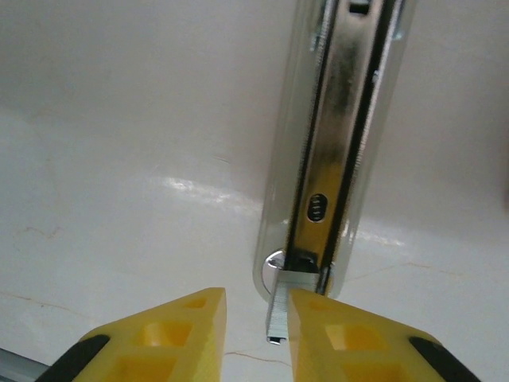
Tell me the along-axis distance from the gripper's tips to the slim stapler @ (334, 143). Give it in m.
about 0.010 meters
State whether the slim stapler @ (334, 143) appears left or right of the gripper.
right
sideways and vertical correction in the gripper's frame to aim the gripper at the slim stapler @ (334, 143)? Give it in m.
right 0.020 meters and up 0.047 meters
